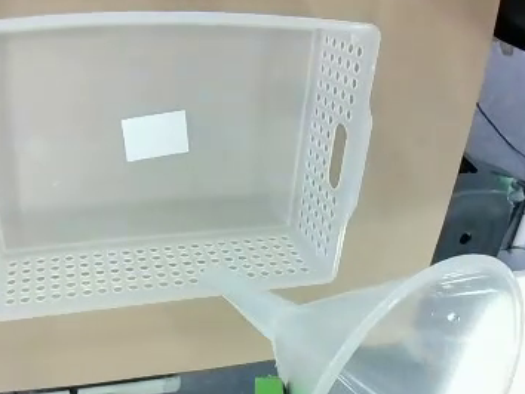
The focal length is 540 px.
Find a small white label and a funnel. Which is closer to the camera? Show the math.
Small white label: pixel (153, 135), depth ≈ 40.6 cm
Funnel: pixel (407, 360), depth ≈ 18.1 cm
Comparison: 18.1 < 40.6
Closer: funnel
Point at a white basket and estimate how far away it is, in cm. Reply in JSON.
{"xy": [94, 194], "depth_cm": 41.5}
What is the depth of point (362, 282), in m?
0.57
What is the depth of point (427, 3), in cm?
41.8
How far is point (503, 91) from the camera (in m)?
1.58
